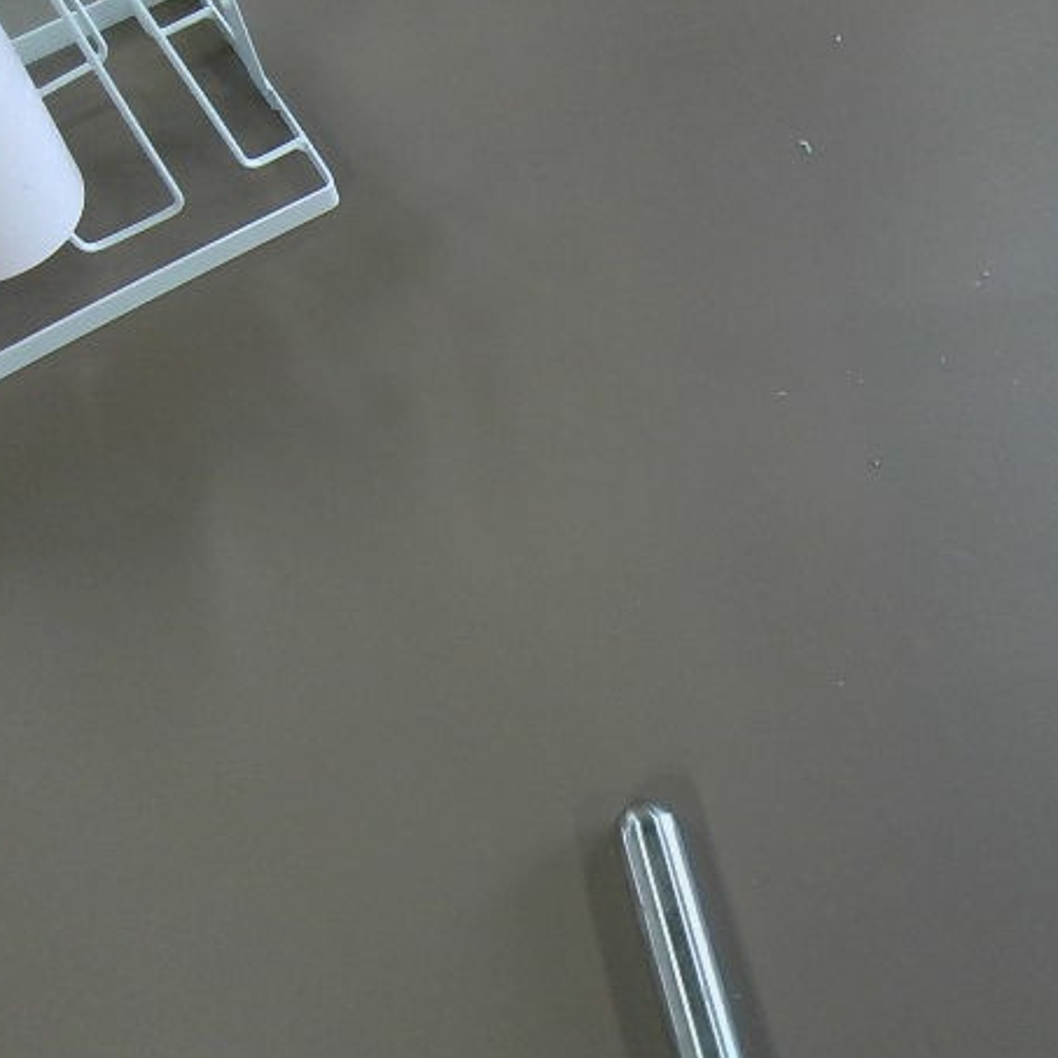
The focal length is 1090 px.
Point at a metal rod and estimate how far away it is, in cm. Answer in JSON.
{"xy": [669, 905], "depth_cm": 38.8}
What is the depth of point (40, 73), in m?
0.462
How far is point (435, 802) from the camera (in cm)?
40.0
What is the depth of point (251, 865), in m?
0.387
